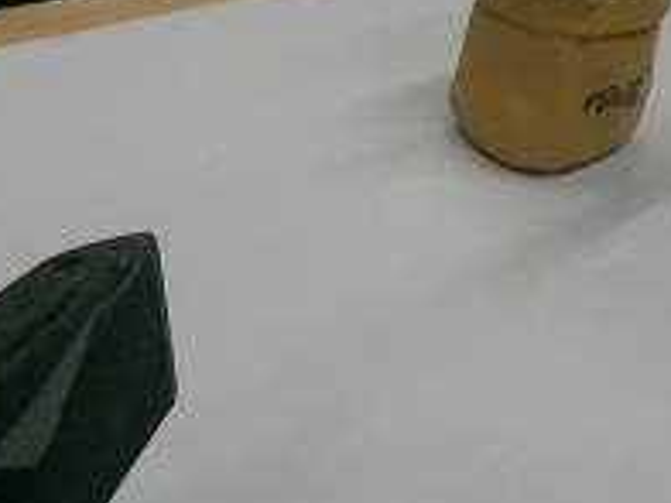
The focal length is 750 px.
From this vantage point, how far off is the spot at (546, 179) in meters? A rough figure will do.
Depth: 0.29m.
The spot at (207, 278) — depth in meters? A rough figure will do.
0.25m.
Give me the depth of the spot at (539, 248). I need it in meters. A rough figure will do.
The spot at (539, 248) sits about 0.26m away.
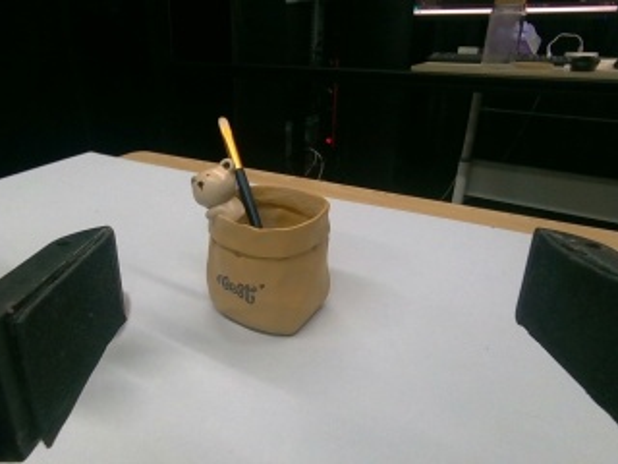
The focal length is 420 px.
From this vantage point, how far off is the spot at (201, 140) in meters? A rough figure will do.
Depth: 1.58m.
The spot at (58, 86) — depth in meters? A rough figure will do.
1.25m.
Give me the depth of the spot at (510, 169). I need it in meters. A rough figure will do.
The spot at (510, 169) sits about 1.61m away.
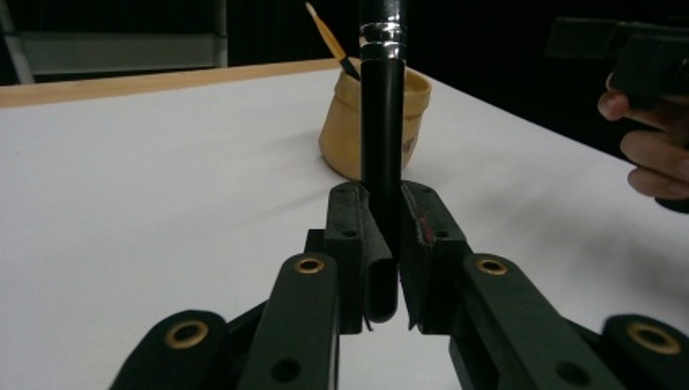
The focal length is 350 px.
From this vantage point, how far off is the spot at (387, 290) in meters? A rough figure will do.
Depth: 0.09m.
The spot at (168, 119) — depth in meters? A rough figure will do.
0.32m.
Give me the depth of the spot at (268, 49). I need it in meters. A rough figure will do.
The spot at (268, 49) sits about 2.02m away.
